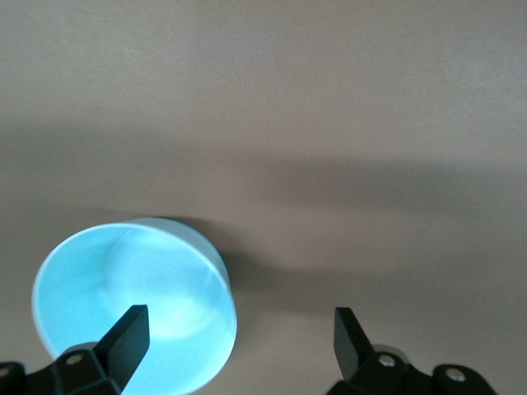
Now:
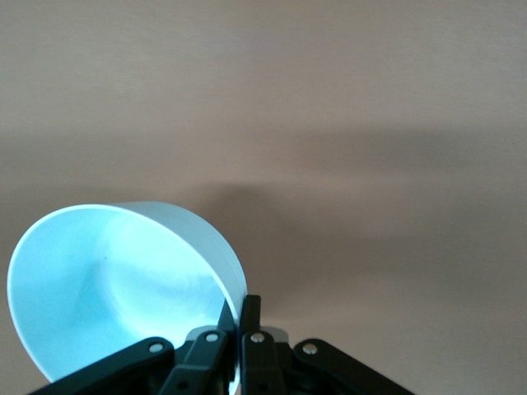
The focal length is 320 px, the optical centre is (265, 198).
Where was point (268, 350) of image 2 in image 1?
on the gripper
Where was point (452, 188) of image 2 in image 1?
[425, 182]
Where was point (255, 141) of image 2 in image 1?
[200, 101]
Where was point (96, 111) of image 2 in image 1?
[13, 43]
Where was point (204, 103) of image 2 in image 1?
[143, 48]
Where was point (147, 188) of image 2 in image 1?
[70, 144]
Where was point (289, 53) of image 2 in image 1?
[247, 0]
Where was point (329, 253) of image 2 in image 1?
[278, 245]
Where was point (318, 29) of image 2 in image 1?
out of view
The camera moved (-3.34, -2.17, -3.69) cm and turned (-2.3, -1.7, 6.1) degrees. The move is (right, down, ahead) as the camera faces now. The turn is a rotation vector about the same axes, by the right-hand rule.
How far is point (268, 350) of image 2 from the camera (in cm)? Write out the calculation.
Same point in image 1: it moves with the camera, so can't triangulate
Estimated depth ≈ 11.0 cm
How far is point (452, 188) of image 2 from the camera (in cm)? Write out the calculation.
Same point in image 1: (425, 182)
Lens distortion: small
Corrected for the turn = (425, 182) rotated by (2.3, 1.7, -6.1) degrees = (434, 151)
Disparity in y = 151 − 188 = -37 px
Pixels from centre = 151 − 198 = -47 px
Depth = (focal length × move down − pixels from centre × move ahead) ÷ disparity = (320 × (-2.17) − (-47) × (-3.69)) ÷ (-37) = (-694.4 − 173.43) ÷ (-37) = -867.83 ÷ (-37) = 23.5 cm
